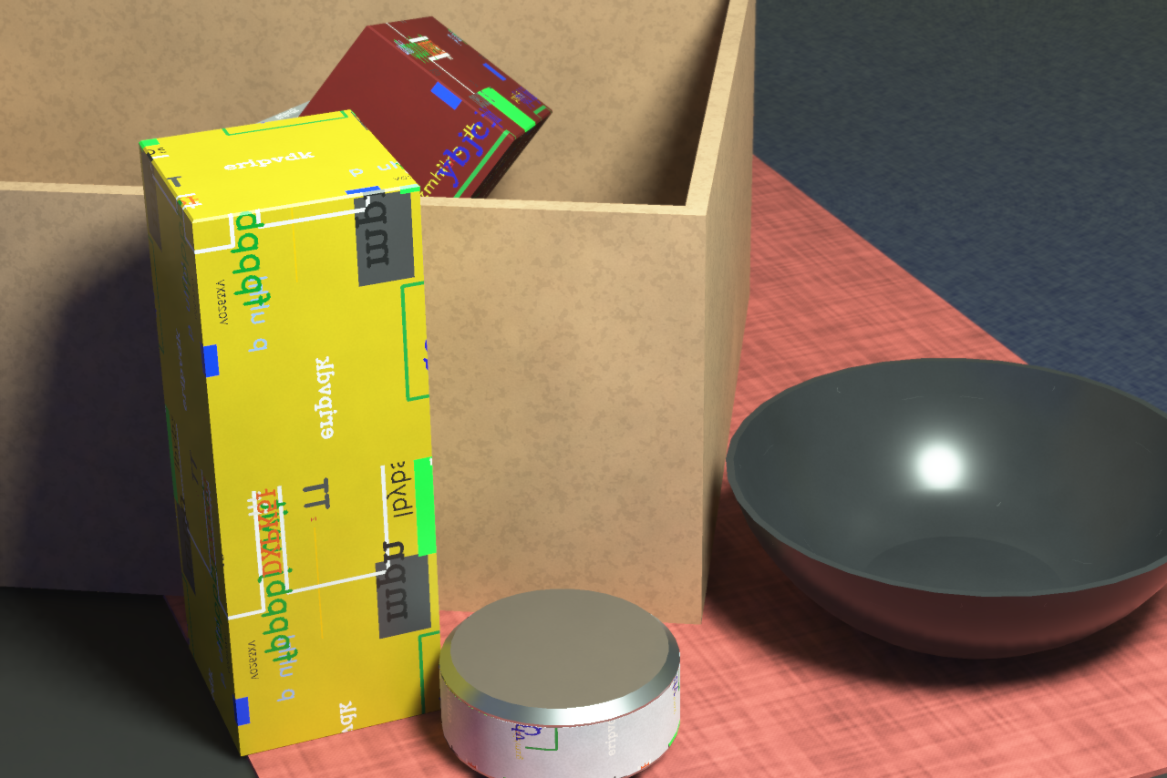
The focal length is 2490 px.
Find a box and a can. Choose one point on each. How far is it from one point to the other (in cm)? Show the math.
Box: at (297, 423), depth ≈ 83.1 cm
Can: at (560, 687), depth ≈ 85.5 cm
Gap across the image ≈ 12.6 cm
Depth gap = 85.5 − 83.1 = 2.4 cm
Distance = √(gap across the image² + depth gap²) = √(12.6² + 2.4²) = 12.8 cm
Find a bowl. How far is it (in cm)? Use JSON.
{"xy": [959, 501], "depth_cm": 101.4}
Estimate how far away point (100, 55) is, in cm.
119.4
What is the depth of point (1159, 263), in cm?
280.6
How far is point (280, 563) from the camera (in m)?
0.852
